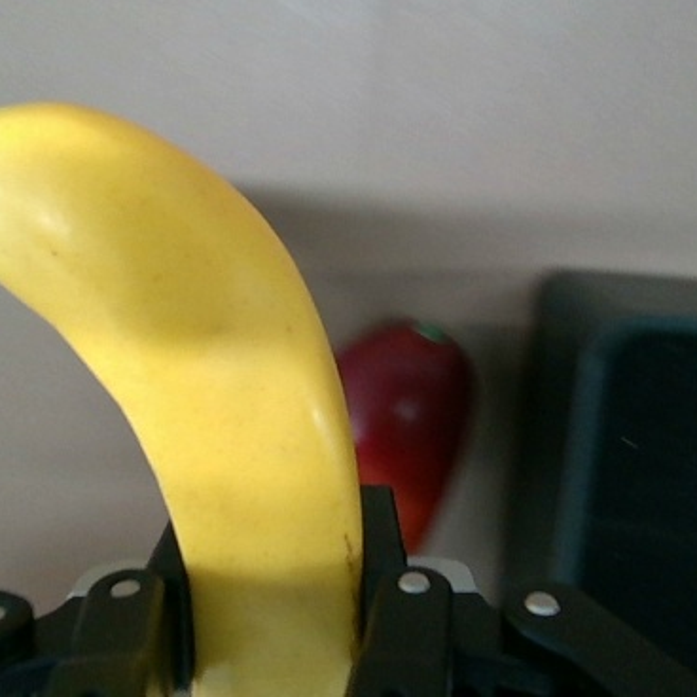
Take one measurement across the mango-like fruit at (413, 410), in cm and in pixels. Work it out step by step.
True size ≈ 7.2 cm
Opposite edges: (396, 321), (435, 518)
Apparent size = √((435 − 396)² + (518 − 321)²) = 201 px
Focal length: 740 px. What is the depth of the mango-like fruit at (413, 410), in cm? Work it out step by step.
Depth = focal length × true size ÷ apparent size = 740 × 7.2 ÷ 201 = 26.5 cm
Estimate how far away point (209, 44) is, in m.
0.28
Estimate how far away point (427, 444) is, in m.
0.25
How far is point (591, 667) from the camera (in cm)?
9.4
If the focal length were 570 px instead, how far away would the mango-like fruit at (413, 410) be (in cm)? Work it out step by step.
Depth = focal length × true size ÷ apparent size = 570 × 7.2 ÷ 201 = 20.4 cm
